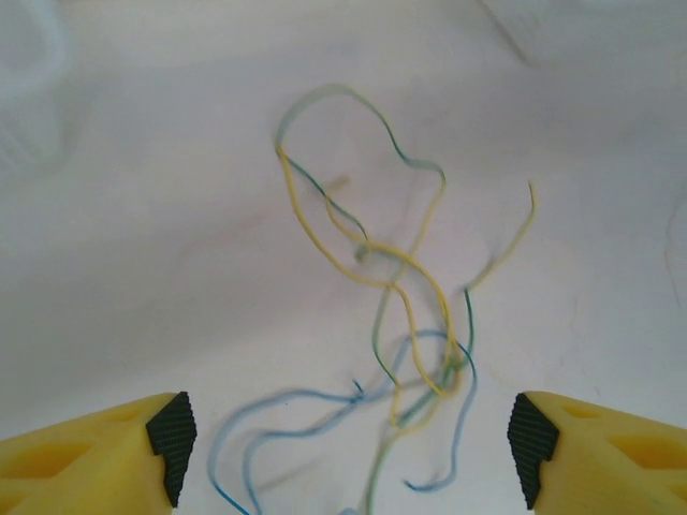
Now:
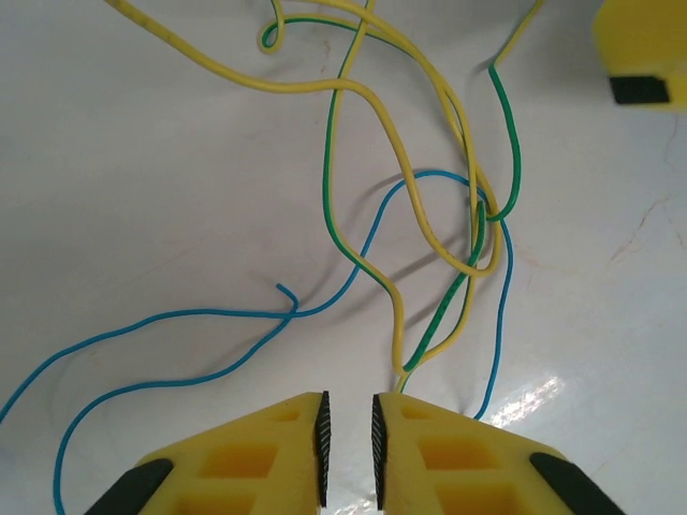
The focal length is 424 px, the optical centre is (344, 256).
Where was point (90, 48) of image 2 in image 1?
[277, 254]
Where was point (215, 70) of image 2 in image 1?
[331, 271]
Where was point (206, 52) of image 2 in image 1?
[328, 262]
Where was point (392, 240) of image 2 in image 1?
[408, 367]
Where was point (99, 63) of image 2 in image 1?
[280, 261]
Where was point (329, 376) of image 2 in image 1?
[369, 435]
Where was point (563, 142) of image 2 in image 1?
[500, 329]
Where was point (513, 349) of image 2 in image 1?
[469, 438]
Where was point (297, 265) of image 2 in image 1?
[359, 372]
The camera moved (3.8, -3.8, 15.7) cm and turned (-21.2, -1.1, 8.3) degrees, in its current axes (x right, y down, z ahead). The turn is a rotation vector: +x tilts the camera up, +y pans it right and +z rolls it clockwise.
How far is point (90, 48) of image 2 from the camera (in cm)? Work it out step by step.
Match in image 1: (277, 254)
Lens distortion: small
Corrected for the turn = (277, 254) rotated by (21.2, 1.1, -8.3) degrees = (269, 100)
Disparity in x = 269 − 90 = 179 px
Pixels from centre = 269 − 344 = -75 px
Depth = (focal length × move right − pixels from centre × move ahead) ÷ disparity = (424 × 3.8 − (-75) × 15.7) ÷ 179 = (1611.2 − (-1177.5)) ÷ 179 = 2788.7 ÷ 179 = 15.6 cm
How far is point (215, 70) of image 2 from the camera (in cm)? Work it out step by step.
Match in image 1: (331, 271)
Lens distortion: small
Corrected for the turn = (331, 271) rotated by (21.2, 1.1, -8.3) degrees = (329, 110)
Disparity in x = 329 − 215 = 114 px
Pixels from centre = 329 − 344 = -15 px
Depth = (focal length × move right − pixels from centre × move ahead) ÷ disparity = (424 × 3.8 − (-15) × 15.7) ÷ 114 = (1611.2 − (-235.5)) ÷ 114 = 1846.7 ÷ 114 = 16.2 cm
